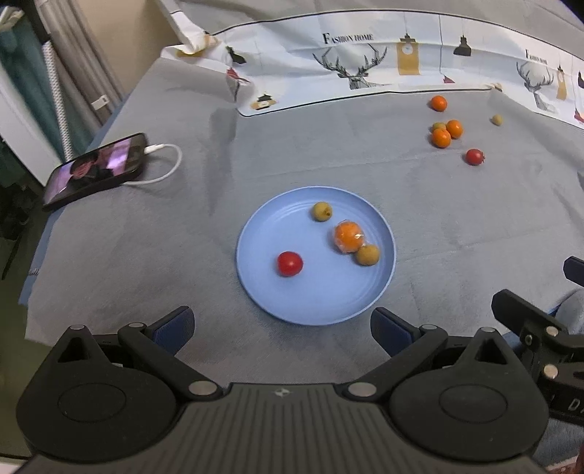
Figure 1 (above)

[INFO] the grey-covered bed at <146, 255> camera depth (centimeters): 25.2
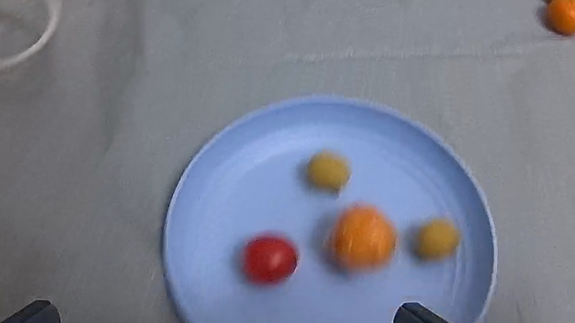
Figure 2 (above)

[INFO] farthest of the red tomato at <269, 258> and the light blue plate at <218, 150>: light blue plate
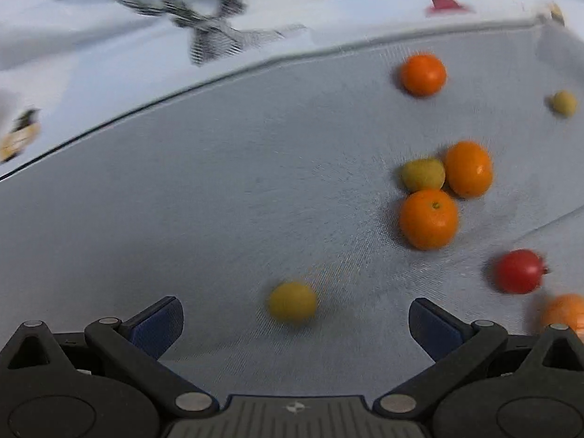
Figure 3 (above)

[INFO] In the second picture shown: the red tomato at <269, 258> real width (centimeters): 3.4
